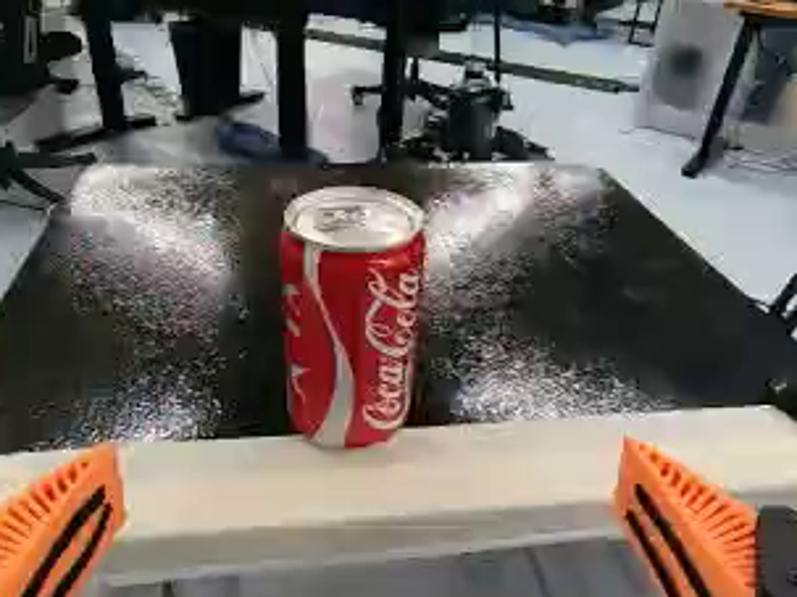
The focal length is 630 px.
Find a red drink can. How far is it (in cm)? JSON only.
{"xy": [353, 337], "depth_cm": 24.6}
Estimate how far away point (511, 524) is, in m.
0.260
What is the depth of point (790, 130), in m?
3.004
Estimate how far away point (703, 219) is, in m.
2.476
